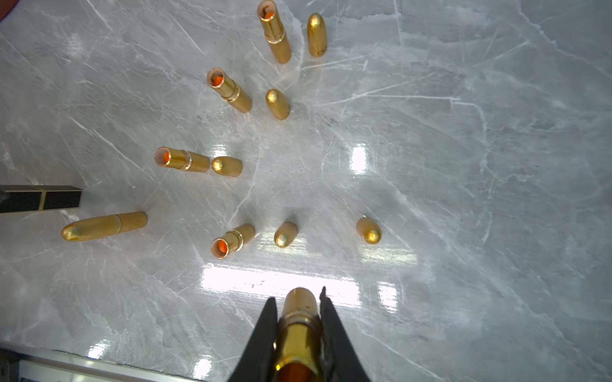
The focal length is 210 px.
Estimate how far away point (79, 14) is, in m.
0.272
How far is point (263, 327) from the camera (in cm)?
7.5
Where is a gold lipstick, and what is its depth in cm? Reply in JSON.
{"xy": [299, 330], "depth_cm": 7.4}
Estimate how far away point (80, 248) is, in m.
0.269
